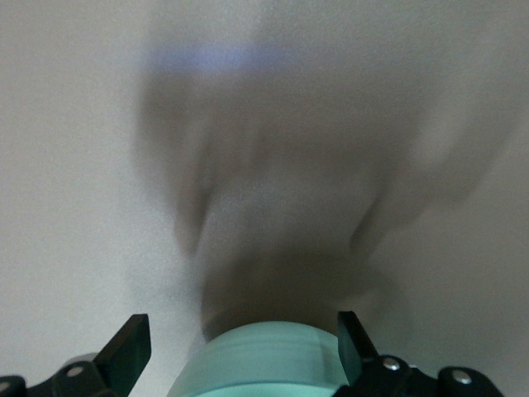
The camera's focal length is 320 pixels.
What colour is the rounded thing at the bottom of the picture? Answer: It is a pale mint green.
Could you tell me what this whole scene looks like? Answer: A smooth, rounded mint-green object sits at the bottom edge between two black gripper fingers. Behind it is a plain pale surface with soft, dark shadows spread across it and a faint bluish patch of light near the top.
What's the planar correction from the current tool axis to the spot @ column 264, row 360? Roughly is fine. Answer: Right: 10mm, then down: 12mm
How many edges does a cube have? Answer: Twelve edges
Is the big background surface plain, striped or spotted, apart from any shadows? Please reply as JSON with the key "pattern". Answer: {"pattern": "plain"}
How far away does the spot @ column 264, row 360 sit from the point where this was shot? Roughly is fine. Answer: 146mm
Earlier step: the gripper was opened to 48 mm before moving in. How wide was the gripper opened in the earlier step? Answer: 48 mm
